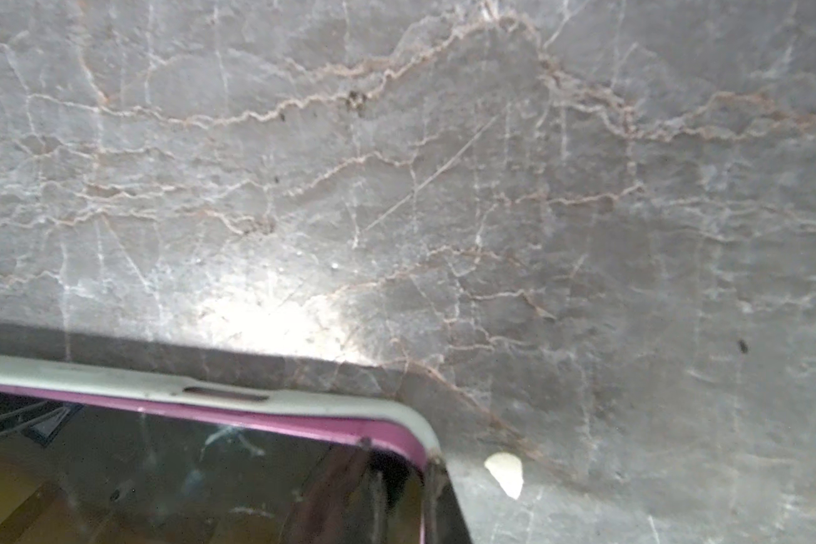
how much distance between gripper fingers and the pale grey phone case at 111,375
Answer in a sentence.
The distance separating the pale grey phone case at 111,375 from the fingertips is 3.1 in.

